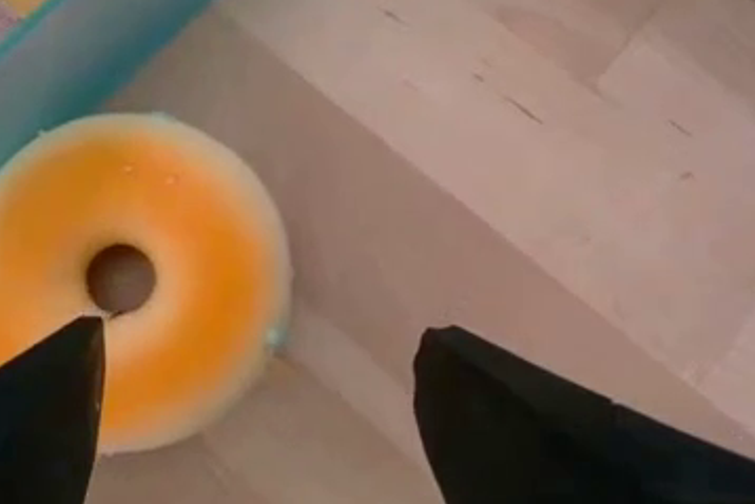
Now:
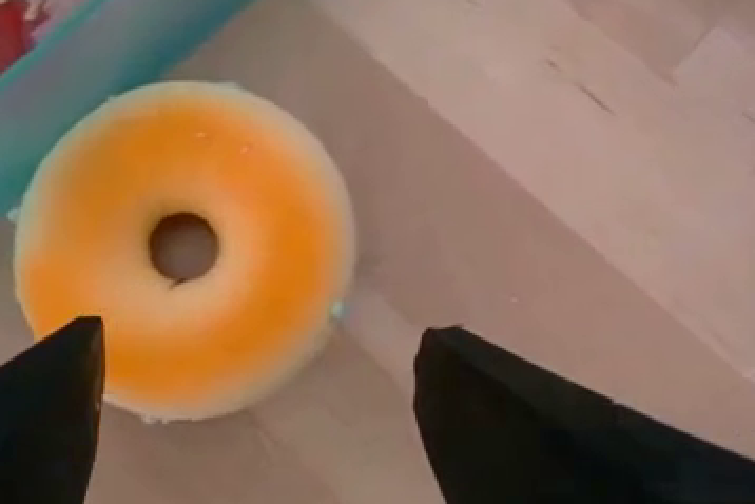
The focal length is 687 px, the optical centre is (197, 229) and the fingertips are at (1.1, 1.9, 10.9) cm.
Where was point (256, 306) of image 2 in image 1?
[194, 334]
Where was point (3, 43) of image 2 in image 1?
out of view
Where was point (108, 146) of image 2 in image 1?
[41, 180]
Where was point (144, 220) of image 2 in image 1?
[80, 253]
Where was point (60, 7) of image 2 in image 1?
out of view
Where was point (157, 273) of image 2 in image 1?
[95, 306]
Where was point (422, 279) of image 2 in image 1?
[363, 298]
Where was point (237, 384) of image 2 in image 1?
[179, 415]
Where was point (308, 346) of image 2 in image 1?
[247, 374]
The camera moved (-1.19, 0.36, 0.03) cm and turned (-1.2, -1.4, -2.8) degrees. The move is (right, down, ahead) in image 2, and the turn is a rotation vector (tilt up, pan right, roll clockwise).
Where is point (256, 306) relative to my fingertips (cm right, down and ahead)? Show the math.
In image 1: (194, 334)
Lens distortion: small
Without the rotation = (194, 334) rotated by (1.2, 1.4, 2.8) degrees = (206, 319)
Disparity in x = 206 - 256 = -50 px
Pixels from centre = 206 - 197 = 9 px
Depth = (focal length · move right - pixels from centre · move ahead) / disparity = (687 · (-1.19) - 9 · 0.03) / (-50) = (-817.53 - 0.27) / (-50) = -817.8 / (-50) = 16.4 cm
Right of the camera = (x - centre x) · depth / focal length = (256 - 197) · 16.4 / 687 = 1.4 cm
Down from the camera = (y - centre y) · depth / focal length = (306 - 229) · 16.4 / 687 = 1.8 cm
From the fingertips = (right, down, depth) - fingertips = (1.4, 1.8, 16.4) - (1.1, 1.9, 10.9) = (0.3, -0.1, 5.5) cm
Would closing now pinch that exact spot? no
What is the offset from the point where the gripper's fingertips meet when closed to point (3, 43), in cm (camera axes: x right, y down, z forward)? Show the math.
In image 1: out of view, so can't triangulate
Depth ≈ 18.7 cm
Right of the camera = (x - centre x) · depth / focal length = (3 - 197) · 18.7 / 687 = -5.3 cm
Down from the camera = (y - centre y) · depth / focal length = (43 - 229) · 18.7 / 687 = -5.1 cm
From the fingertips = (right, down, depth) - fingertips = (-5.3, -5.1, 18.7) - (1.1, 1.9, 10.9) = (-6.4, -7.0, 7.8) cm
Would closing now pinch that exact spot? no
